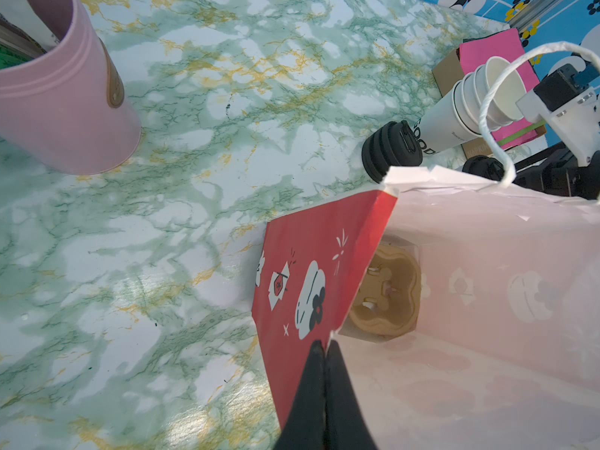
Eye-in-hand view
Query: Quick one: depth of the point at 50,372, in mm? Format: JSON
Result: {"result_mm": 270}
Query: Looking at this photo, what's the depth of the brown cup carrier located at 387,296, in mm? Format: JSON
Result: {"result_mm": 342}
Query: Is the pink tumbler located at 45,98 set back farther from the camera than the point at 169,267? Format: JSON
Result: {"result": false}
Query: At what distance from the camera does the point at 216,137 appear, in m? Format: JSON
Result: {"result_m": 0.343}
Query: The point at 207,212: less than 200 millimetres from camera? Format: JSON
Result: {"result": false}
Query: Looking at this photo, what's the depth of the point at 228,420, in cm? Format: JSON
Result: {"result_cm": 30.6}
